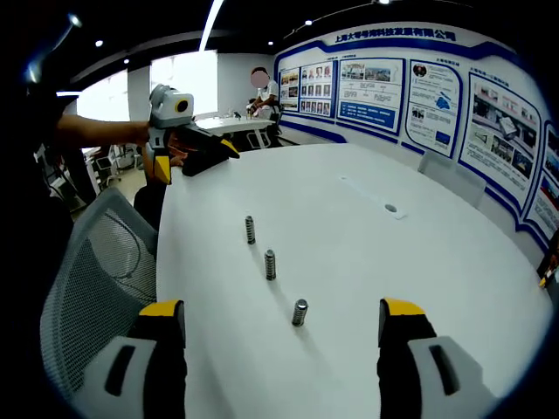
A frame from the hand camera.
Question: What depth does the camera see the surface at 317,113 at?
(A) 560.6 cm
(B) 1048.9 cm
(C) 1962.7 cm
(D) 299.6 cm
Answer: (D)

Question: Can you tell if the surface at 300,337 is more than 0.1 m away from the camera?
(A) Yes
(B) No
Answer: (A)

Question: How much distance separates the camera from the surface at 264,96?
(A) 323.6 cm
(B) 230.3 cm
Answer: (B)

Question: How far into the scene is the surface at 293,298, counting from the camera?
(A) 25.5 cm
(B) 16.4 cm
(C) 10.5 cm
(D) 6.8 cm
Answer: (A)

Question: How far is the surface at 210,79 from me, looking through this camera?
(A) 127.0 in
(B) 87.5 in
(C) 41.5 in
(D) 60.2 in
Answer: (A)

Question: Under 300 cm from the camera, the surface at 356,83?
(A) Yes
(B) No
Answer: (A)

